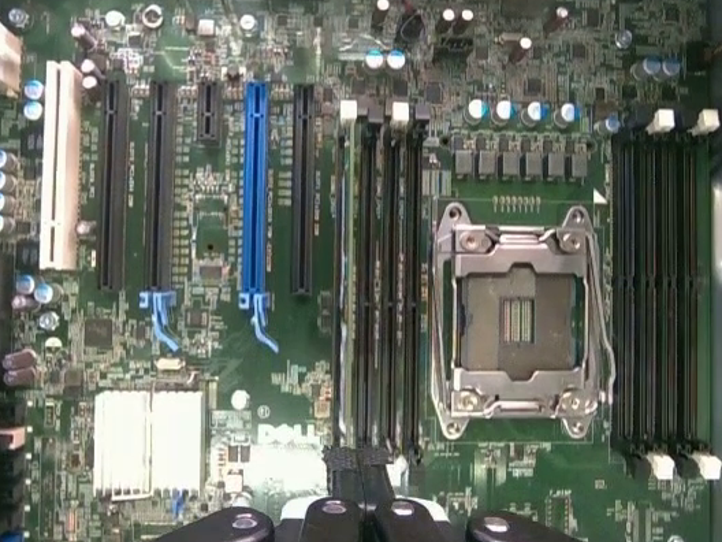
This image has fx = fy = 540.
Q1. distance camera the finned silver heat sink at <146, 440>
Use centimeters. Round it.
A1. It's roughly 22cm from the lens.

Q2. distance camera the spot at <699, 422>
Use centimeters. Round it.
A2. It's roughly 25cm from the lens.

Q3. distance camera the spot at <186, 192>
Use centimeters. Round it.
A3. It's roughly 23cm from the lens.

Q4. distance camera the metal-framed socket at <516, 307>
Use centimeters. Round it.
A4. It's roughly 24cm from the lens.

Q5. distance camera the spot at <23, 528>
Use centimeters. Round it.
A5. It's roughly 22cm from the lens.

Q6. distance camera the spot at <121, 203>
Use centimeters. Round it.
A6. It's roughly 23cm from the lens.

